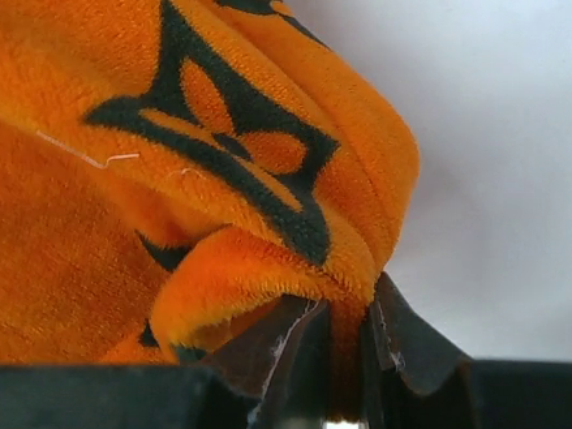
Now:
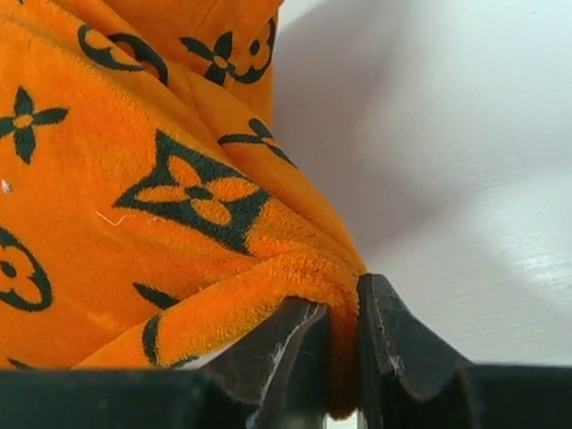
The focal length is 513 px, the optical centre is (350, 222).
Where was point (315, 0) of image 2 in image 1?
out of view
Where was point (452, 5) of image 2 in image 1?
out of view
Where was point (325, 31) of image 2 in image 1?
out of view
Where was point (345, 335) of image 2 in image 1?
moved
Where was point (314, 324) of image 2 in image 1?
on the gripper
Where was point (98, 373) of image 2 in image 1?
on the gripper
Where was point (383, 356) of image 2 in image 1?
on the gripper
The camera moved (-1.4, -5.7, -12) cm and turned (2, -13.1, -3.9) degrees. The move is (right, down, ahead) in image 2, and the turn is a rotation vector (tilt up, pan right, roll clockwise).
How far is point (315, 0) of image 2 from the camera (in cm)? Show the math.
Match in image 1: out of view, so can't triangulate
Depth by eye ≈ 52.3 cm
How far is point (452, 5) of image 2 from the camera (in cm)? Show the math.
Match in image 1: out of view, so can't triangulate
Depth by eye ≈ 45.4 cm
